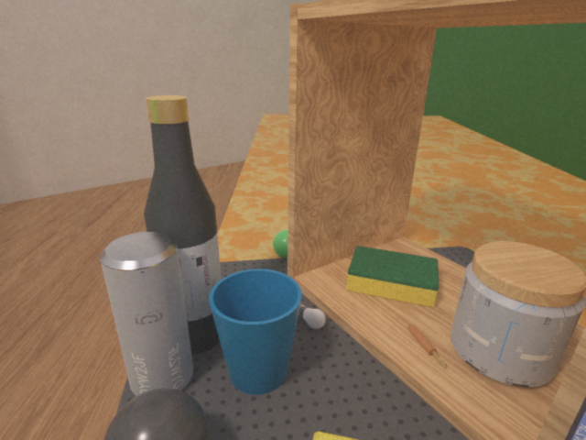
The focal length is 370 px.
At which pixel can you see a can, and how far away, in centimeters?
(149, 310), 26.8 centimeters

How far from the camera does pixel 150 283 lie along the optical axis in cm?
26.0

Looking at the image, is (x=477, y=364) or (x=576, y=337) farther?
(x=576, y=337)

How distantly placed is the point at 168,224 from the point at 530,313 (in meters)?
0.286

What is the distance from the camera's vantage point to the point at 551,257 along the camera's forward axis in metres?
0.316

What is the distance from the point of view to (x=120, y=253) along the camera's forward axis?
26.2 centimetres

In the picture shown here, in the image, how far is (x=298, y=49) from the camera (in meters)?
0.350

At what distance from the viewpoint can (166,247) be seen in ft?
0.887

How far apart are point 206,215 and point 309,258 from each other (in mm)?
184

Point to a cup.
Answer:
[256, 342]

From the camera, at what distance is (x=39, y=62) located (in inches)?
90.67

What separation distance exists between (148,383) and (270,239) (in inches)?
12.00

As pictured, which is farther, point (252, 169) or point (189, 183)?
point (252, 169)

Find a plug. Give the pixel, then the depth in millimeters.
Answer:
(426, 344), 345 millimeters

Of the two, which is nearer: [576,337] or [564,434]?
[564,434]

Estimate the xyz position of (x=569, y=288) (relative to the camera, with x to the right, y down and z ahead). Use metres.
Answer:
(0.204, 0.050, 0.275)

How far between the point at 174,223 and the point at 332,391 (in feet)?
0.640

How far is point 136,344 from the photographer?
27.8 cm

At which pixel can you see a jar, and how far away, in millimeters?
[517, 312], 282 millimeters

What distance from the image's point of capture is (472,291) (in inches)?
12.28

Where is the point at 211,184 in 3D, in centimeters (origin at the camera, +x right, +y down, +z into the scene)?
(-61.6, -26.8, 283.1)
